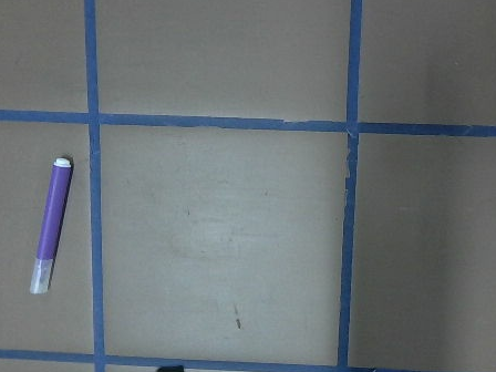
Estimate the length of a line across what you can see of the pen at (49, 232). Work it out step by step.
True size ≈ 13.3 cm
Edge pixels: (38, 292), (64, 158)
Apparent size = √((64 − 38)² + (292 − 158)²) = 136 px
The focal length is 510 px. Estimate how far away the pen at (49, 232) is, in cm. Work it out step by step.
Distance from the camera = focal length × true size / apparent size = 510 × 13.3 / 136 = 49.9 cm
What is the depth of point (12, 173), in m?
0.49
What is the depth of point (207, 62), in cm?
46.7
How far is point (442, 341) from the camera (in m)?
0.50
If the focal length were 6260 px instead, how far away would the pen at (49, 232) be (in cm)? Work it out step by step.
Distance from the camera = focal length × true size / apparent size = 6260 × 13.3 / 136 = 612.2 cm
